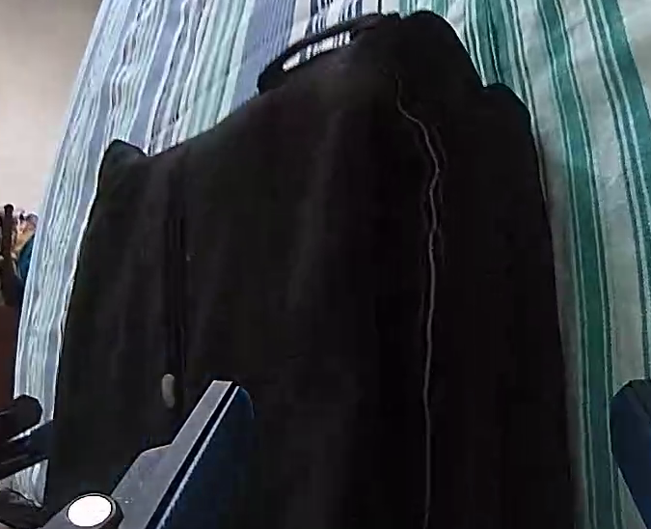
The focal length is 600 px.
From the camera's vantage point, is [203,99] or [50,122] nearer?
[203,99]

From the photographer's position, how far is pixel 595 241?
0.143 meters

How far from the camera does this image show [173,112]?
0.457 metres

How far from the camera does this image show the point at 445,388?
0.135 metres

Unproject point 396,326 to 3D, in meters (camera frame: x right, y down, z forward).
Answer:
(0.017, 0.015, 0.141)

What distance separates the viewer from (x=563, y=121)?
0.162 metres

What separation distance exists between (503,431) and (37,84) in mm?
2512

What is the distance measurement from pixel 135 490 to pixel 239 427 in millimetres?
34

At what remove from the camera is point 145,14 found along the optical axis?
686 millimetres

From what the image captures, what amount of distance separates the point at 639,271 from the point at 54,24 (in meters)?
2.699

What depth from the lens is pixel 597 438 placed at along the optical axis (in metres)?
0.129

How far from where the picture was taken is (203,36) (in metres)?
0.458

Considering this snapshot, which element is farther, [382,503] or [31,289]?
[31,289]

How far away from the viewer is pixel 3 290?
164.4 centimetres

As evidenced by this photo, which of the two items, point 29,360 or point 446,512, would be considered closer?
point 446,512

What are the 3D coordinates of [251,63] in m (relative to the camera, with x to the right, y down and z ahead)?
(-0.050, -0.125, 0.360)

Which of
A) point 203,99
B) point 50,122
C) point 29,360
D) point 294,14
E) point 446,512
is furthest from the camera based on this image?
point 50,122

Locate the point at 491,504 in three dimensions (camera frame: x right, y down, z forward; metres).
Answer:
(0.037, 0.057, 0.129)

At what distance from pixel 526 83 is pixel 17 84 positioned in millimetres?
2450

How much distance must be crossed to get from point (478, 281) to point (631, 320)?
3.9 cm

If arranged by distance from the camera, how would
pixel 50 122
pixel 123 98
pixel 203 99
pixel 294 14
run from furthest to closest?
pixel 50 122, pixel 123 98, pixel 203 99, pixel 294 14

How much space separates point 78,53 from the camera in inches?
91.15

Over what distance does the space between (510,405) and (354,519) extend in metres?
0.047
